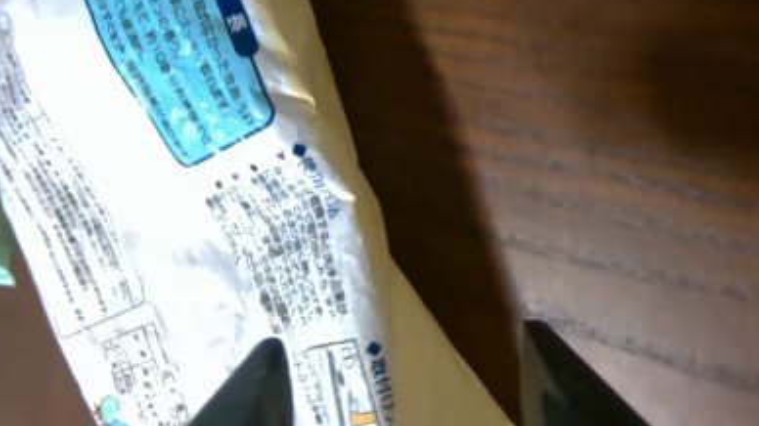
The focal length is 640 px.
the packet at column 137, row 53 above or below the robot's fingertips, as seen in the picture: above
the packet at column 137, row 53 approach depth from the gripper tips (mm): 66
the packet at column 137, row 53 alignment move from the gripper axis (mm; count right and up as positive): [-56, 32]
